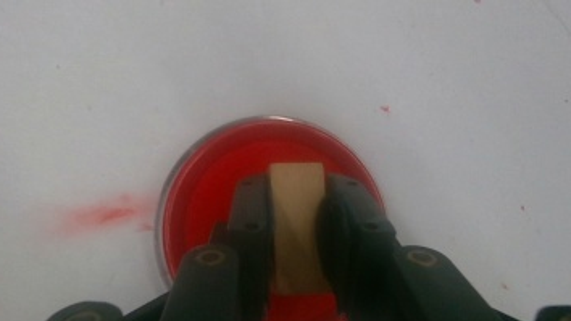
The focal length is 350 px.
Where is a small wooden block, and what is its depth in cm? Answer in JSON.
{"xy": [297, 225], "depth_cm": 9.2}
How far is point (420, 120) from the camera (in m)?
0.151
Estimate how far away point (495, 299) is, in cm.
14.2
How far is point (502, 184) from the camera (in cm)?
15.2
